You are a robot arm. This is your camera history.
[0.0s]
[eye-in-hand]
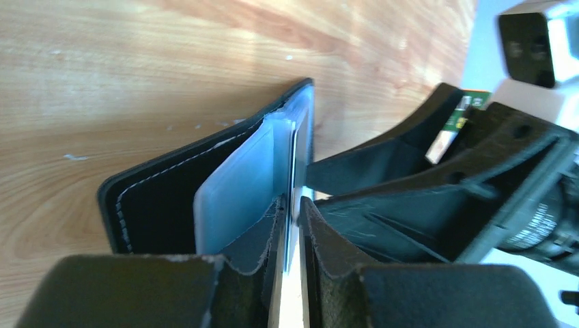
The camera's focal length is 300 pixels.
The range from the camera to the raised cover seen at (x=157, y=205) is 12.0 cm.
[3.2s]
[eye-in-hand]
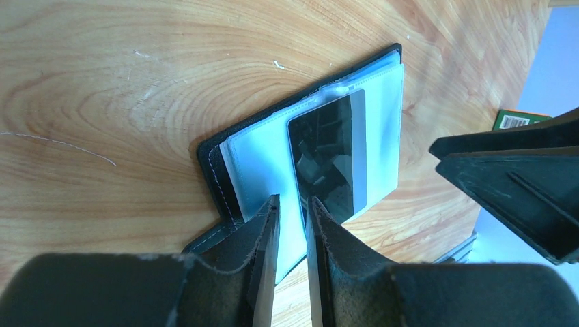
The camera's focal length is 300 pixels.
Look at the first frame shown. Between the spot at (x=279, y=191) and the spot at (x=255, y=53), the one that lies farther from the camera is the spot at (x=255, y=53).
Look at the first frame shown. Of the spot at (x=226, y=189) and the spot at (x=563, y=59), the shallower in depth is the spot at (x=226, y=189).
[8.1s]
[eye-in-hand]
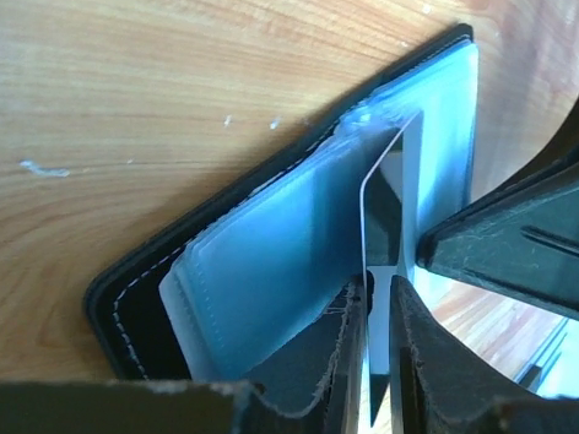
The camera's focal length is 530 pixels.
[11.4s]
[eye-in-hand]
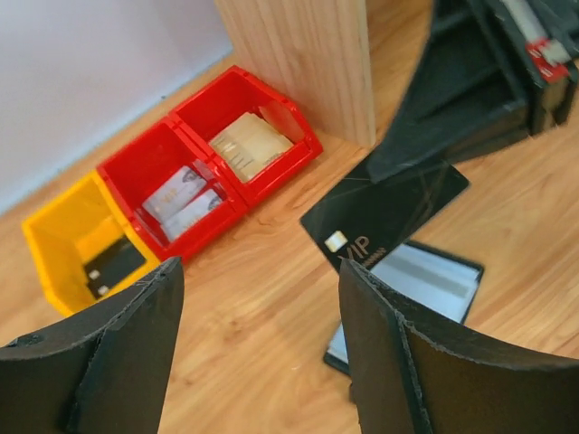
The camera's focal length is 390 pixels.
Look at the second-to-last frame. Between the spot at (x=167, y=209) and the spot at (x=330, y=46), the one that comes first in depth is the spot at (x=167, y=209).
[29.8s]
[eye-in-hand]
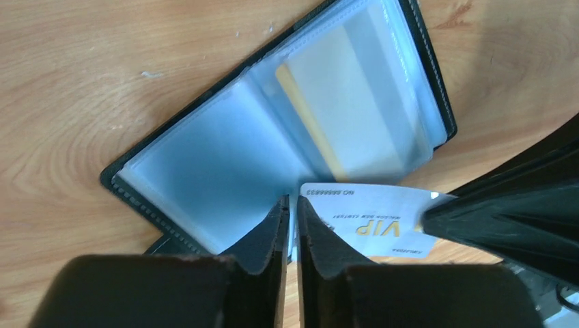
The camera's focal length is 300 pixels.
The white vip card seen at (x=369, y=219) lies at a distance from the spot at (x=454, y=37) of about 10.8 cm.
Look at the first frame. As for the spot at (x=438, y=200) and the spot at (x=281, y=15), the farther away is the spot at (x=281, y=15).
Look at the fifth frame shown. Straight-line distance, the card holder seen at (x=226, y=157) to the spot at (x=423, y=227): 11.5 cm.
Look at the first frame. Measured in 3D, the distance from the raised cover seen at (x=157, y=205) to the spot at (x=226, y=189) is 4.1 cm.
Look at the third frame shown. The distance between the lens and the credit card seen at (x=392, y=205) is 15.1 cm.
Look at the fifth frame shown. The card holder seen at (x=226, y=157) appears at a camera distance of 13.2 cm.
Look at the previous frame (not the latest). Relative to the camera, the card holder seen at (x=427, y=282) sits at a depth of 39.7 cm.
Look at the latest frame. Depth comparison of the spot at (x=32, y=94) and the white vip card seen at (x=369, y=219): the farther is the white vip card seen at (x=369, y=219).
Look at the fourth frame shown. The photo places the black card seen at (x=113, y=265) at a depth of 50.6 cm.
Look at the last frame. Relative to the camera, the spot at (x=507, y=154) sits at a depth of 20.8 cm.
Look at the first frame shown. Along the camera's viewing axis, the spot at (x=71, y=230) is 11.0 cm out.
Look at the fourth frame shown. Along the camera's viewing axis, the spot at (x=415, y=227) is 21.3 cm out.
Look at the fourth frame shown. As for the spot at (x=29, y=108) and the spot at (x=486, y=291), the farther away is the spot at (x=29, y=108).
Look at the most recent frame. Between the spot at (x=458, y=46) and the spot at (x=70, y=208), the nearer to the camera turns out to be the spot at (x=70, y=208).
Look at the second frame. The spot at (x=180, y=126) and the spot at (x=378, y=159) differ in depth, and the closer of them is the spot at (x=180, y=126).
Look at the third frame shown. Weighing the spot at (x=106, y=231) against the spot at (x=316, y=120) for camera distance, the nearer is the spot at (x=106, y=231).
